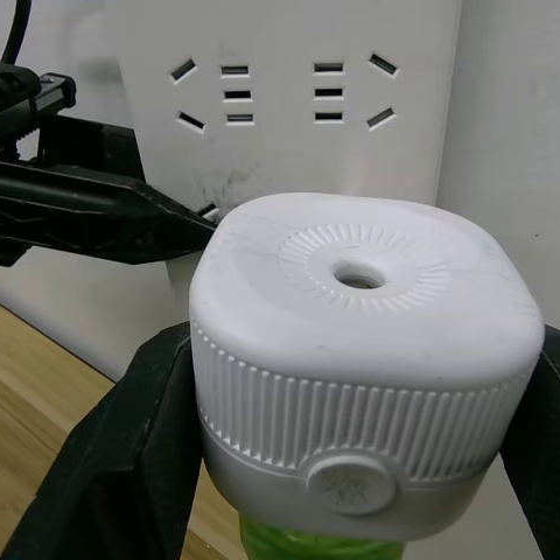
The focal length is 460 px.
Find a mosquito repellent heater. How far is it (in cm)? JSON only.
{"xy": [361, 351], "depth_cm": 6.1}
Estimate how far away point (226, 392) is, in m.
0.066
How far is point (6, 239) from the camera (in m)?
0.138
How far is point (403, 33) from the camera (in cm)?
10.6
